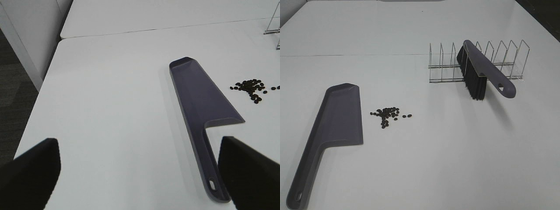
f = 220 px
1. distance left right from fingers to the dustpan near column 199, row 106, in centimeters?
right 13.7
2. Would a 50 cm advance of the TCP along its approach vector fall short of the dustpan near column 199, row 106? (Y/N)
N.
